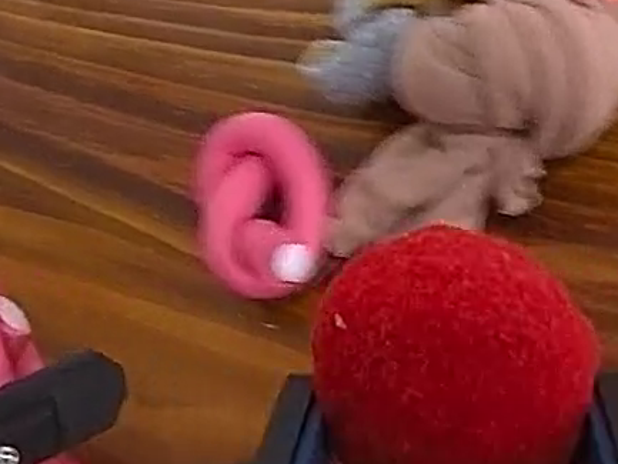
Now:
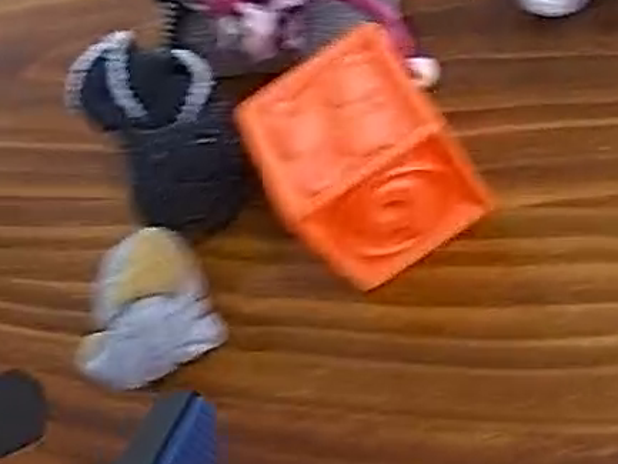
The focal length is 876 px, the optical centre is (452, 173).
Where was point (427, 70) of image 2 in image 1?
out of view
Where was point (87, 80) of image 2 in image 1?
out of view
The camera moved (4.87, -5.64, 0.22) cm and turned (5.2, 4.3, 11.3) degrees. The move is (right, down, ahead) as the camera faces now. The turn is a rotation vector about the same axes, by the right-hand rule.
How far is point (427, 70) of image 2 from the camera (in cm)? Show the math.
Same point in image 1: out of view, so can't triangulate
Depth ≈ 28.8 cm
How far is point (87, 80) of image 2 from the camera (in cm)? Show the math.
Same point in image 1: out of view, so can't triangulate
Depth ≈ 27.9 cm
